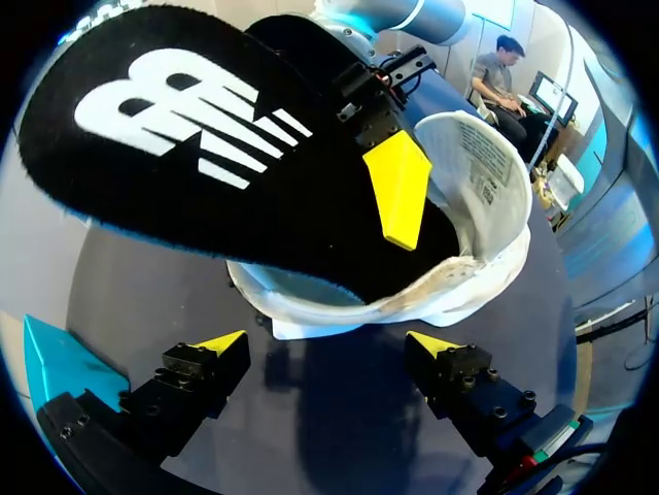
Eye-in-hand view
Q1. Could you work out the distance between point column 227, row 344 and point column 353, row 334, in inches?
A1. 4.9 inches

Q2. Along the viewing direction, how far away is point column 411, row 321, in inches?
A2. 7.4 inches

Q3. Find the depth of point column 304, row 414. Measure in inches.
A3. 6.1 inches

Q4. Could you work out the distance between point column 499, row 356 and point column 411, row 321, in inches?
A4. 4.7 inches

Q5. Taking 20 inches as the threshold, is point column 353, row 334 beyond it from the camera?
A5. no

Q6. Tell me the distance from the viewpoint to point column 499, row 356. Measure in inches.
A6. 6.3 inches

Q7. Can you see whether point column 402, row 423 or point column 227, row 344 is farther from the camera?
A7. point column 402, row 423

